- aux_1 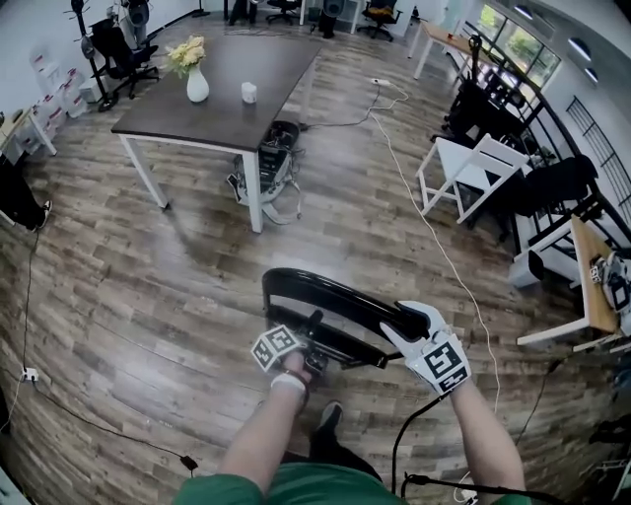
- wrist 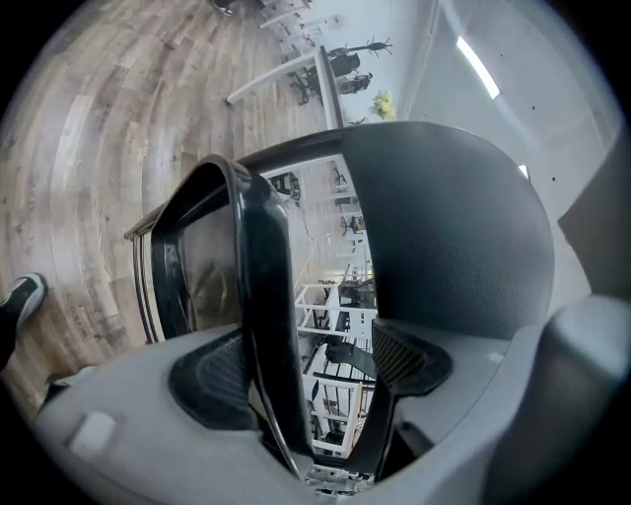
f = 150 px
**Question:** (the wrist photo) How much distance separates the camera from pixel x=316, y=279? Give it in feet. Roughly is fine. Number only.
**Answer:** 8

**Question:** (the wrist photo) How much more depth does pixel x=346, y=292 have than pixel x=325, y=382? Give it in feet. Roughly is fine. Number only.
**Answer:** 2

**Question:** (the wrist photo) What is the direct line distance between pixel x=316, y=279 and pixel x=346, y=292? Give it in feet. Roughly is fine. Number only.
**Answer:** 2

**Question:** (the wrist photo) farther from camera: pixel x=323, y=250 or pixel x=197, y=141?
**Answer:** pixel x=323, y=250

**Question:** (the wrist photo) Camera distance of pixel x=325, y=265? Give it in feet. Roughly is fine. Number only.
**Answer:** 10

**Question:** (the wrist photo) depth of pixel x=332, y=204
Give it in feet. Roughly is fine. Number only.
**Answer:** 13

